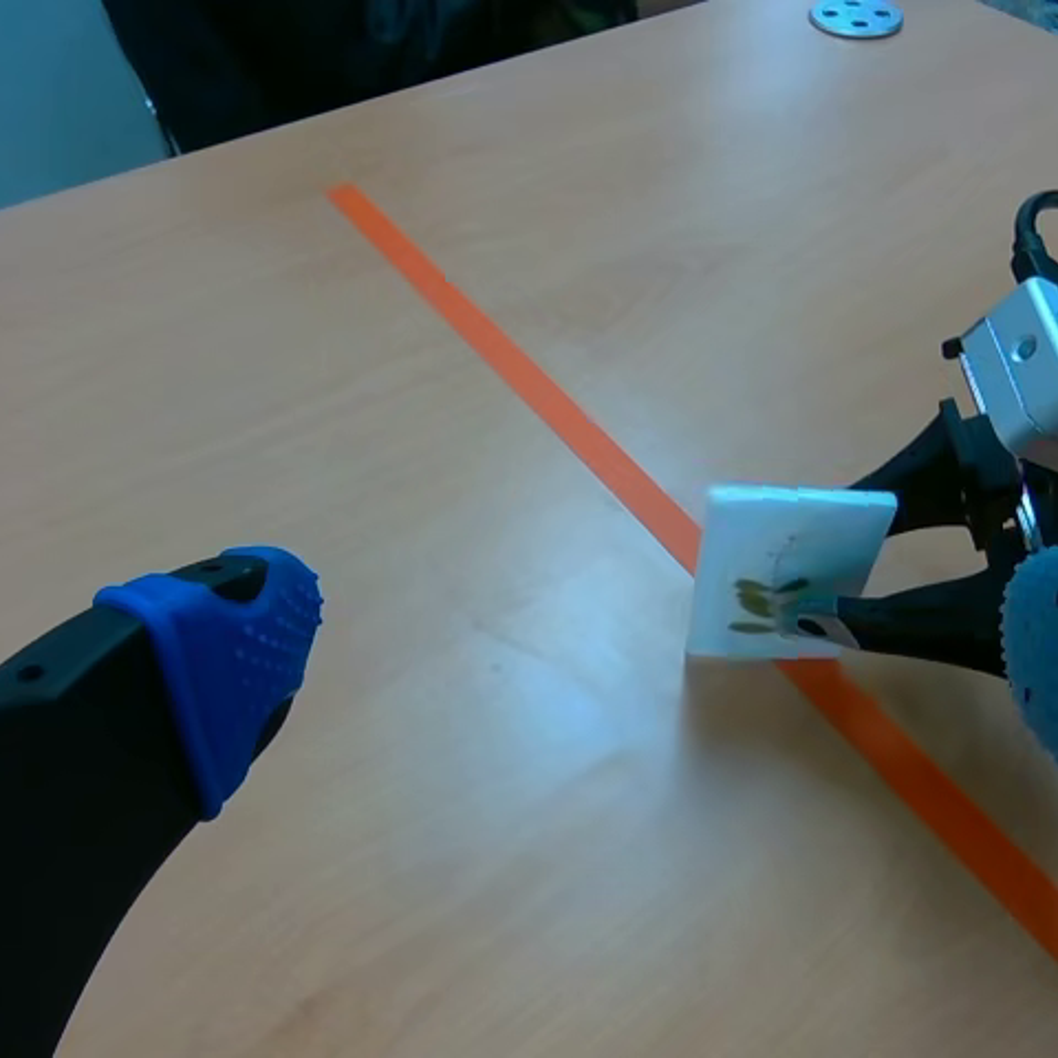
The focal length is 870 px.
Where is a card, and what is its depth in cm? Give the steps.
Pixel: (785, 569)
Edge pixels: (698, 568), (867, 579)
Size in the image = √((867 - 698)² + (579 - 568)²) = 169 px
Real size ≈ 6.0 cm
Distance from the camera = focal length × real size / size in the image = 870 × 6.0 / 169 = 30.9 cm
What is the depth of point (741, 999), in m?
0.269
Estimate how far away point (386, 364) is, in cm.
43.5
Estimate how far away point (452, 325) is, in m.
0.455
